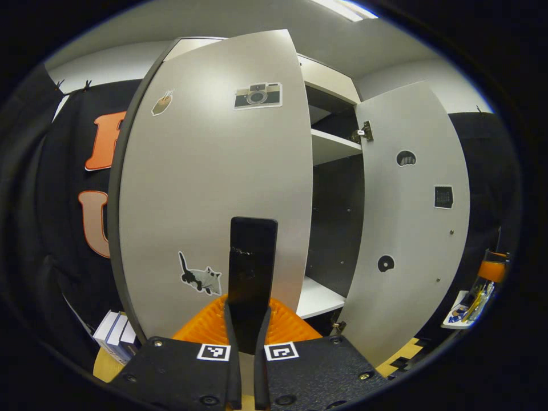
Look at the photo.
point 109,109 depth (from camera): 0.452m
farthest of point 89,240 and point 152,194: Point 89,240
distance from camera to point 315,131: 0.347m
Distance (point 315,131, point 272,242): 0.322m
